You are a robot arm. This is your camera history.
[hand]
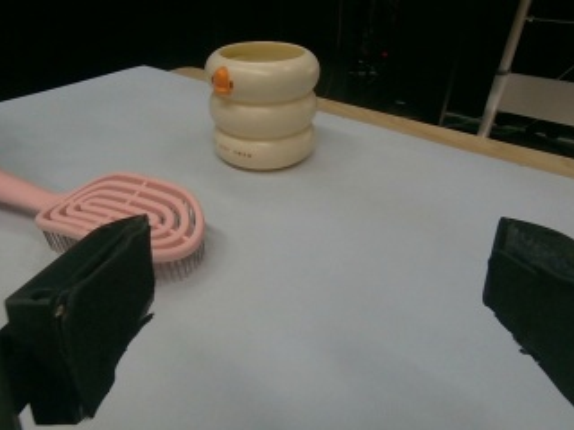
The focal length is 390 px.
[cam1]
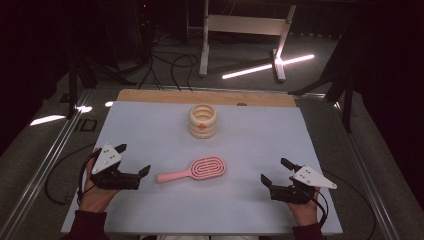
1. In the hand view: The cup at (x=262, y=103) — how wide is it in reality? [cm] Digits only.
9.3
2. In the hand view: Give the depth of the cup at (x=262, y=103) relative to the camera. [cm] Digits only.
32.4
